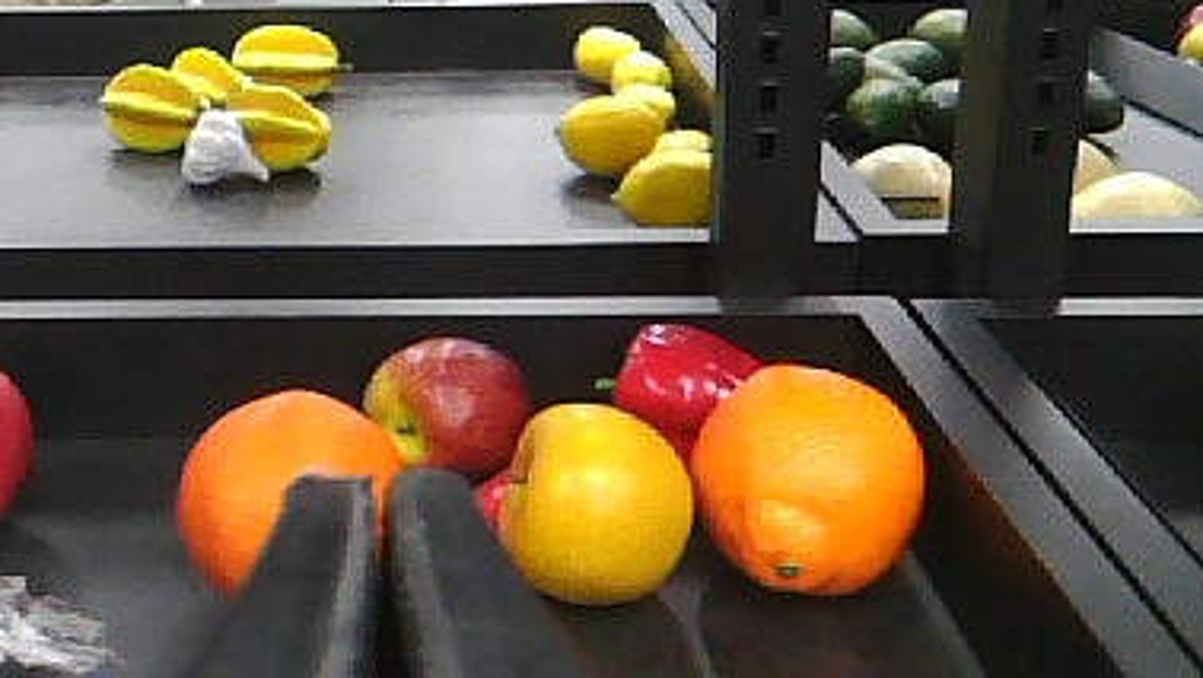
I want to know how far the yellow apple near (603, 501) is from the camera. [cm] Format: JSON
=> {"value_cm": 63.5}
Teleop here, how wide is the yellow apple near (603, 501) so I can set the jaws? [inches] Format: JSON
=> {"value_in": 3.1}
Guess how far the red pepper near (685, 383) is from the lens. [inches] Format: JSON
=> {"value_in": 29.3}
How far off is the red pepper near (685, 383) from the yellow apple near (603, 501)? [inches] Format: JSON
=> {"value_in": 5.0}
